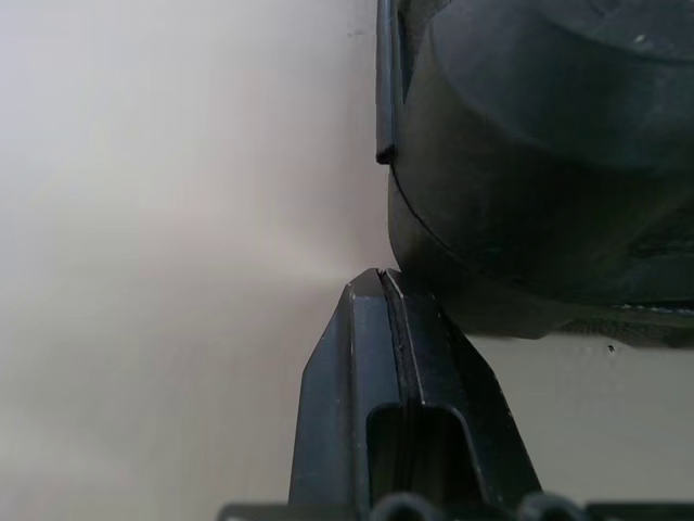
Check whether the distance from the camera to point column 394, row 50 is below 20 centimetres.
Yes

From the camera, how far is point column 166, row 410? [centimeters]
9.0 centimetres

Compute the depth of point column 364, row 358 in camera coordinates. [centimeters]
6.2 centimetres

